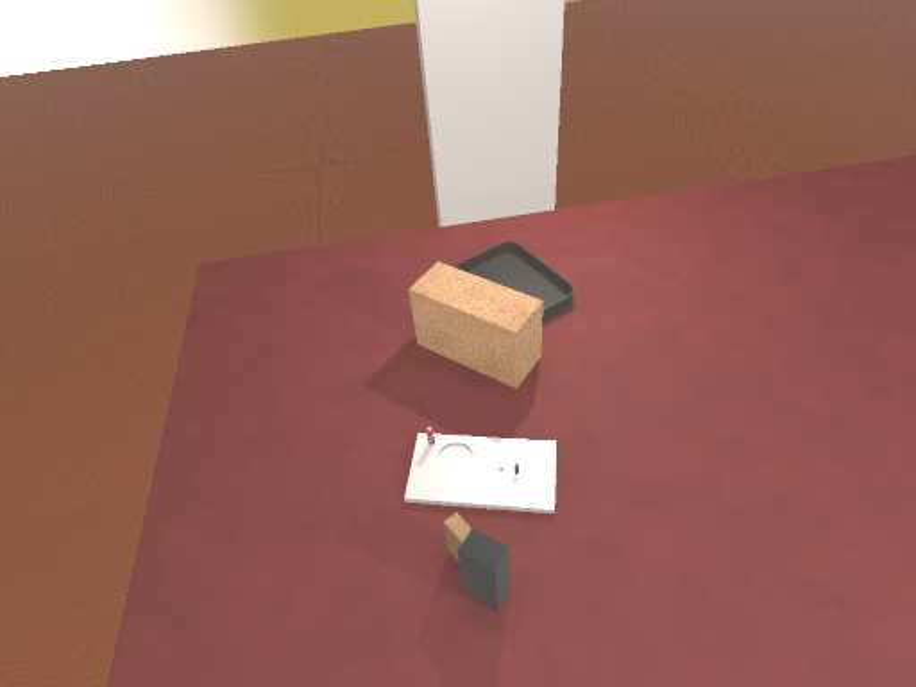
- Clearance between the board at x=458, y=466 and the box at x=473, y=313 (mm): 90
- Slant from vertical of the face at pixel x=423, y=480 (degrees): 90
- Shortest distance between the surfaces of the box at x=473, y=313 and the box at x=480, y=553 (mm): 267
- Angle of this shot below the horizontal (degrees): 46
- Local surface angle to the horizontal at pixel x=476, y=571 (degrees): 89
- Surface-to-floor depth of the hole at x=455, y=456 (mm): 4
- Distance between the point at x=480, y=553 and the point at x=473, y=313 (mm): 328
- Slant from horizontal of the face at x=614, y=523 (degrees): 0
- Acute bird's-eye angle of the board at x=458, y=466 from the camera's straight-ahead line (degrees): 79
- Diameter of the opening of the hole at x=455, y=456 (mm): 45
